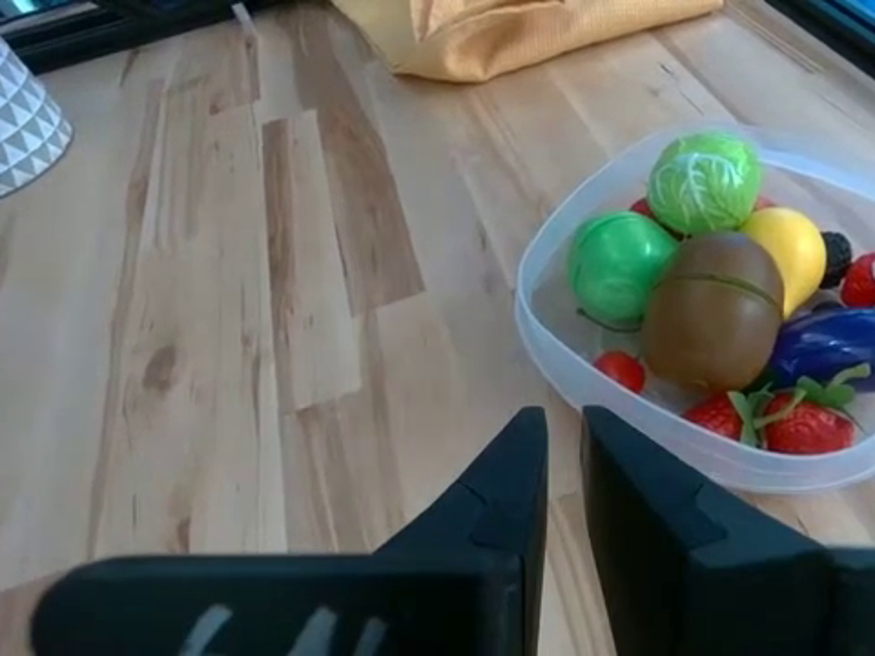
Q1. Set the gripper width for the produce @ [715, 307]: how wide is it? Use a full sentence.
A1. The width across the produce @ [715, 307] works out to 47 millimeters.

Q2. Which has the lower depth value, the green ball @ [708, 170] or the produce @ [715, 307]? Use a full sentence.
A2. Of the two, the green ball @ [708, 170] and the produce @ [715, 307], the one nearest the camera is the produce.

